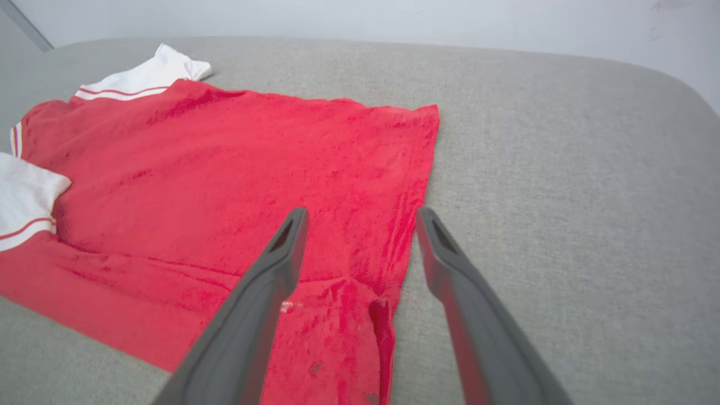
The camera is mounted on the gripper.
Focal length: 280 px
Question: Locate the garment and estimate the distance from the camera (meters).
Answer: (224, 169), 0.240 meters

